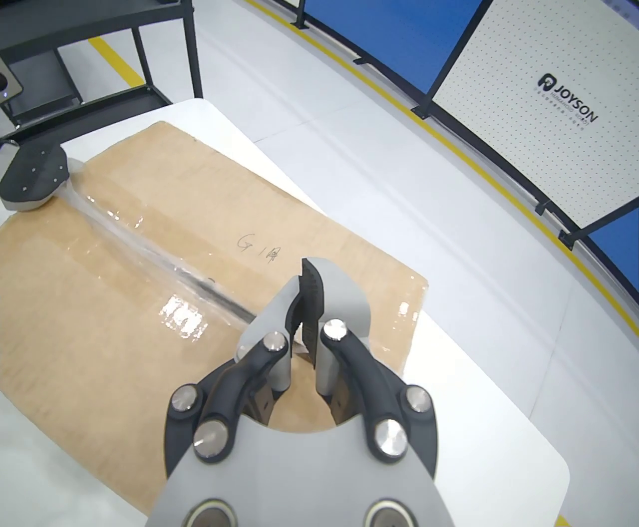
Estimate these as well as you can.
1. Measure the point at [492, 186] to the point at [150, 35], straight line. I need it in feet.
8.3
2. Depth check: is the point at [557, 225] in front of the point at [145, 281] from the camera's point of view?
No.
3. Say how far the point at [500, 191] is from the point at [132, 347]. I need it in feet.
6.6
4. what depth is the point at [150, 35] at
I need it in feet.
4.9
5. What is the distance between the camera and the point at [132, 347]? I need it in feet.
0.5
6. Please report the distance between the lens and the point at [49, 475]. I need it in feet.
0.8
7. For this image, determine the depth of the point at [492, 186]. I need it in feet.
5.0
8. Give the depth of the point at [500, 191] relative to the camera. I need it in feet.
5.0
